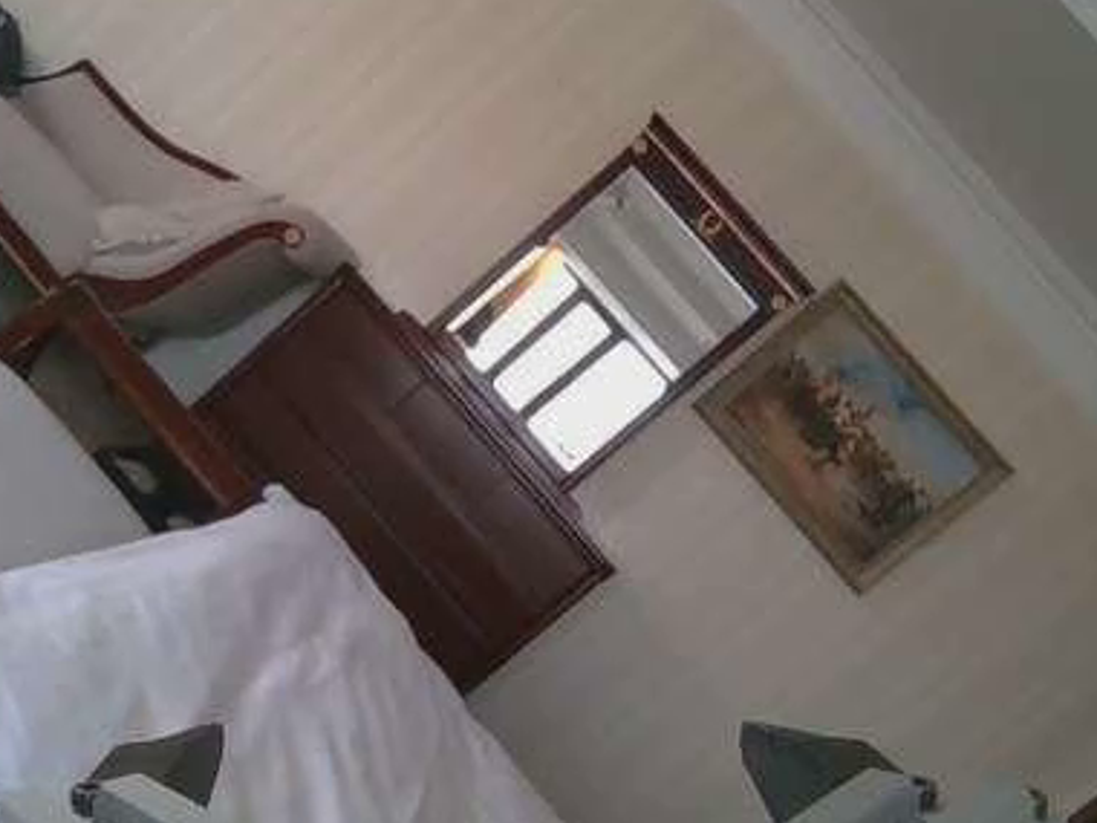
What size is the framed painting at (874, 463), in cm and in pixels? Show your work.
True size: about 81.6 cm
Edges: (765, 339), (935, 532)
Size in pixels = sqrt((935 - 765)^2 + (532 - 339)^2) = 257 px
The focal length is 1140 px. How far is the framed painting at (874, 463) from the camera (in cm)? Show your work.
Distance = focal length * true size / size in pixels = 1140 * 81.6 / 257 = 362.0 cm
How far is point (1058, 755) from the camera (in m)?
3.597
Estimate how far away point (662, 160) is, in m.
3.548
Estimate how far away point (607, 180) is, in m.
3.586
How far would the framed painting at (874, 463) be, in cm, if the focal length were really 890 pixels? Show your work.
Distance = focal length * true size / size in pixels = 890 * 81.6 / 257 = 282.6 cm
